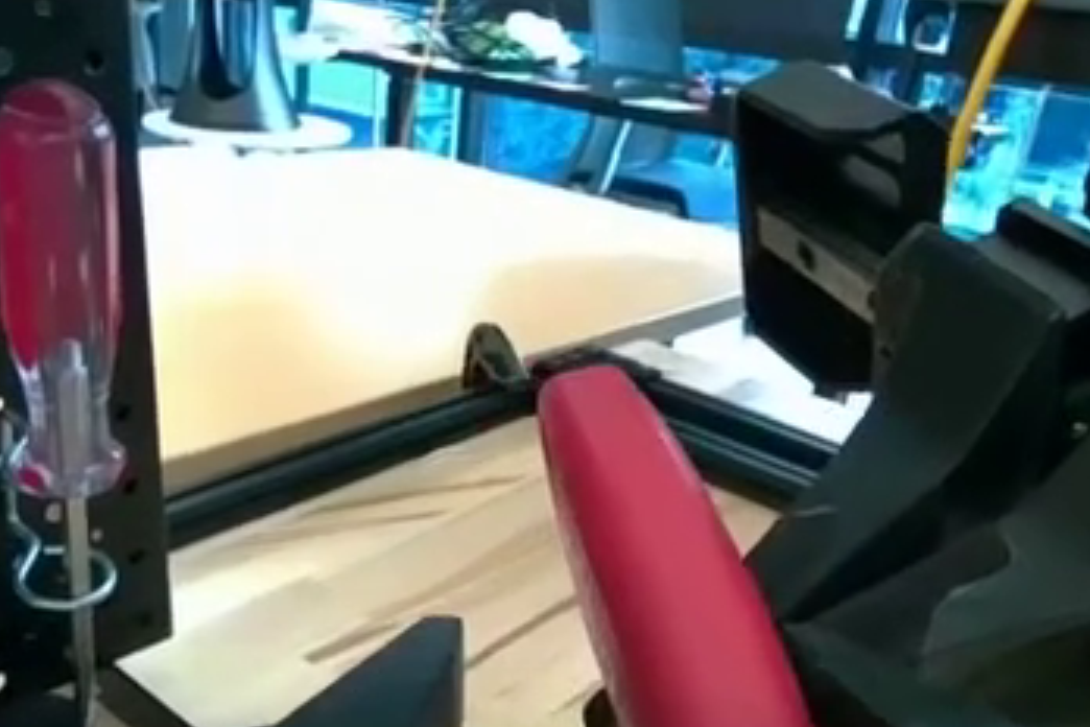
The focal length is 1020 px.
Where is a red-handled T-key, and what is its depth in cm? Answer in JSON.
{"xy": [687, 640], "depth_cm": 9.2}
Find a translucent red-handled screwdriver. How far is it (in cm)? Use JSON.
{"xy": [54, 151], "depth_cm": 20.1}
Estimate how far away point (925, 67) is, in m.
0.838
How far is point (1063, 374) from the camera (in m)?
0.131
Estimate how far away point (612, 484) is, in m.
0.108
